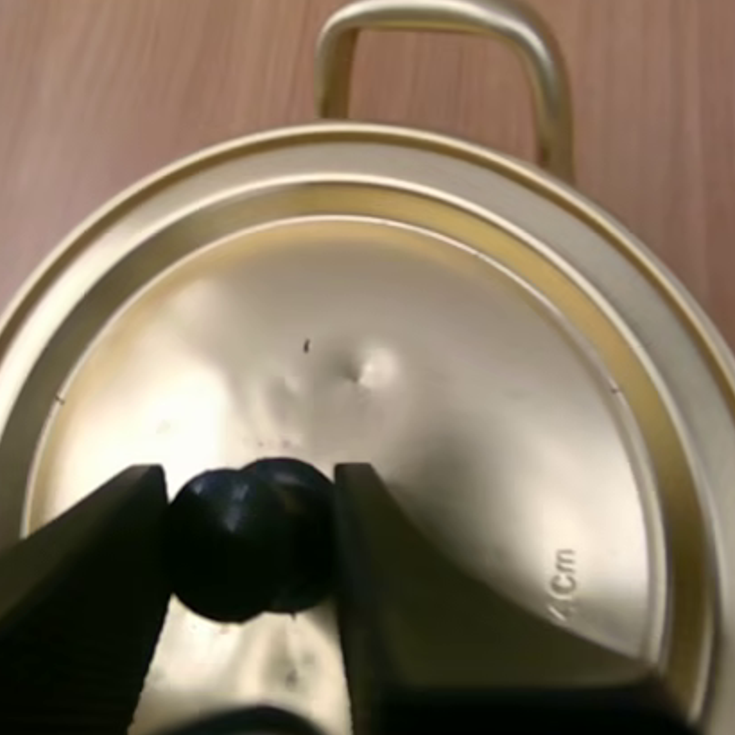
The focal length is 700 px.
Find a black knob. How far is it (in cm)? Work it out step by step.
Position in the image: (251, 529)
Opposite edges: (249, 466), (249, 617)
Apparent size = 617 - 466 = 151 px
Physical size: about 2.4 cm
Depth = focal length * physical size / apparent size = 700 * 2.4 / 151 = 11.1 cm
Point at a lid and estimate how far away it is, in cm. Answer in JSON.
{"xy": [398, 300], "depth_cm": 13.6}
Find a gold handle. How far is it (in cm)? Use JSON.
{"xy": [475, 9], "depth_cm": 12.1}
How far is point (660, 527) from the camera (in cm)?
11.4
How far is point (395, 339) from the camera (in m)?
0.14
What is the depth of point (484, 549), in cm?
12.3
